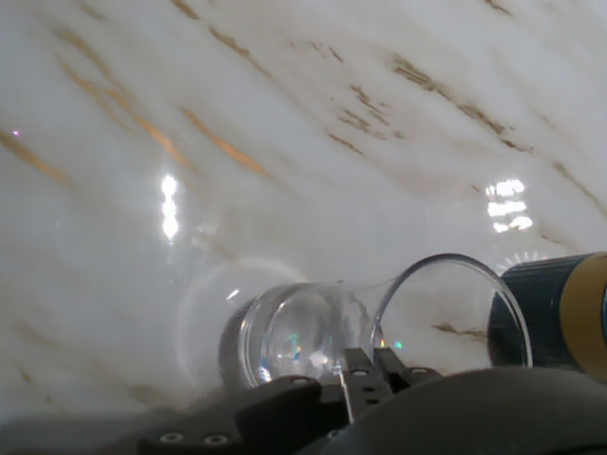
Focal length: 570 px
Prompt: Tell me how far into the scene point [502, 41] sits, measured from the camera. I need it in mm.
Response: around 456 millimetres

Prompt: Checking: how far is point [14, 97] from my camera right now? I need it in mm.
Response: around 334 millimetres

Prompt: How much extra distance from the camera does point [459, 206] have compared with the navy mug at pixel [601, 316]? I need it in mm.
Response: around 100 millimetres

